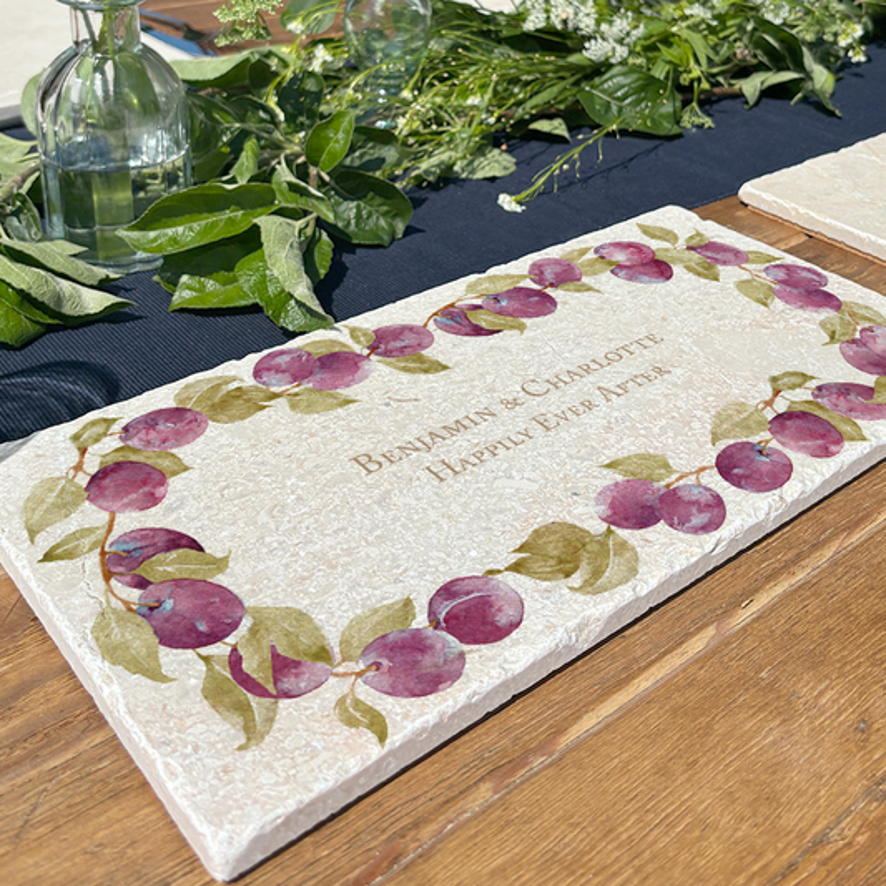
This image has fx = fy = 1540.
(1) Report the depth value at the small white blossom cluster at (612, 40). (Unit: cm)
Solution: Looks like 111.5 centimetres.
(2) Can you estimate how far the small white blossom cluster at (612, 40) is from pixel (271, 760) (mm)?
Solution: Close to 695 millimetres.
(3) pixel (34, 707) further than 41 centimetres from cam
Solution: yep
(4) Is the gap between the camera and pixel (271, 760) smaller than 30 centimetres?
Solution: nope
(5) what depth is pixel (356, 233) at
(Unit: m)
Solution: Maybe 0.919 metres.
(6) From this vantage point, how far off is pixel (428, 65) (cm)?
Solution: 108.7 centimetres from the camera.
